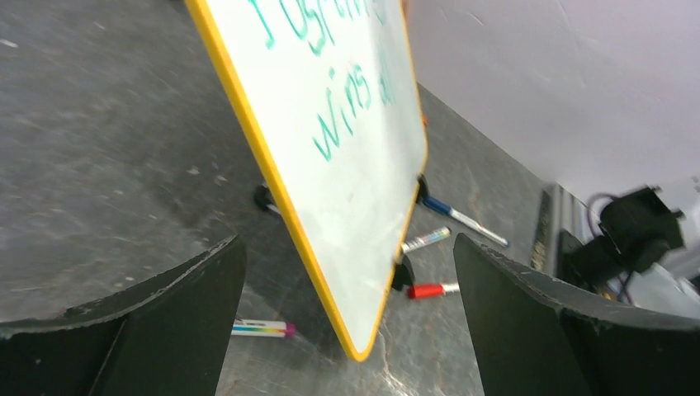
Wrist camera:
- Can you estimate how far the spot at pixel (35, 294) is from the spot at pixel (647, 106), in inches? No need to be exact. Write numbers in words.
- Thirty-five inches
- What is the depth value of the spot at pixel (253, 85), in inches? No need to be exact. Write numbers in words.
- Six inches
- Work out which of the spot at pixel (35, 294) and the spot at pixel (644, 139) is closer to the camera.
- The spot at pixel (35, 294)
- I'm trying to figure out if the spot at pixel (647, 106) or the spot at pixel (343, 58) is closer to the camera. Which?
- The spot at pixel (343, 58)
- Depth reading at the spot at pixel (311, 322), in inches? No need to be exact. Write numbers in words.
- Eleven inches
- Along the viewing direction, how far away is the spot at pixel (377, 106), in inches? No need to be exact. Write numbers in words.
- Thirteen inches
